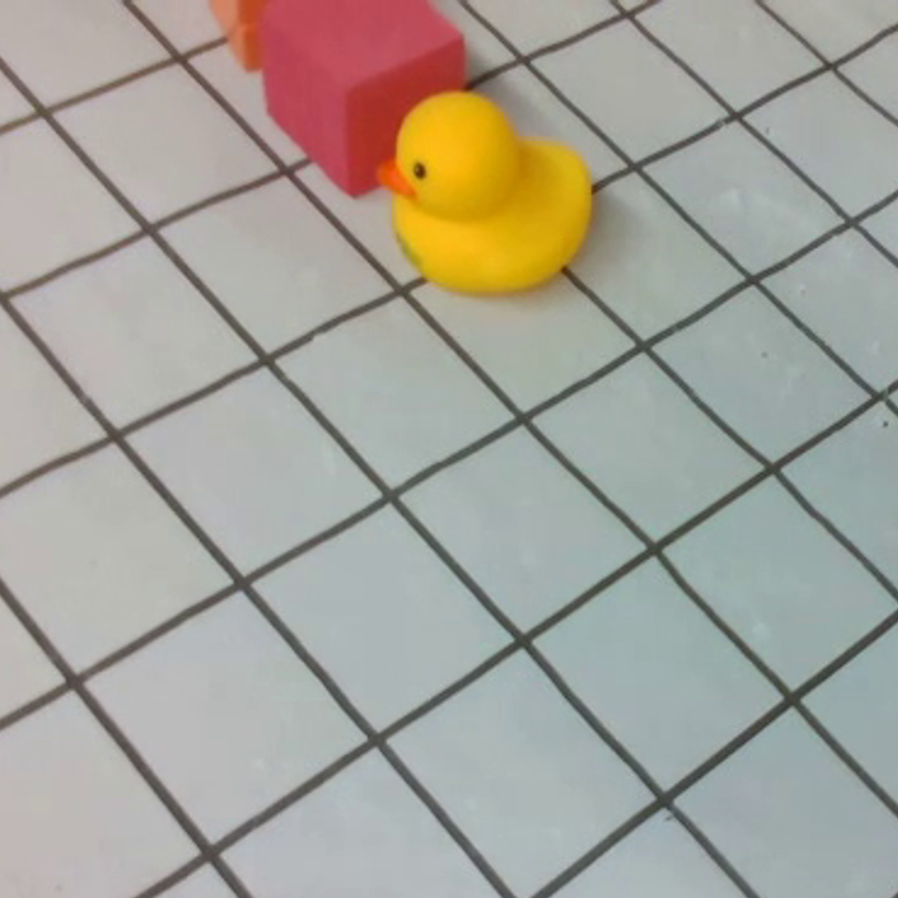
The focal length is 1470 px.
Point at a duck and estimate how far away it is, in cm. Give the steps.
Pixel: (485, 188)
Edges: (394, 149), (570, 258)
Span in pixels = √((570 − 394)² + (258 − 149)²) = 207 px
Actual span ≈ 4.9 cm
Depth = focal length × actual span / span in pixels = 1470 × 4.9 / 207 = 34.8 cm
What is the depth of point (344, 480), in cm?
34.4
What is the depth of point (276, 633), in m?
0.32
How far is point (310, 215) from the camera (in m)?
0.38
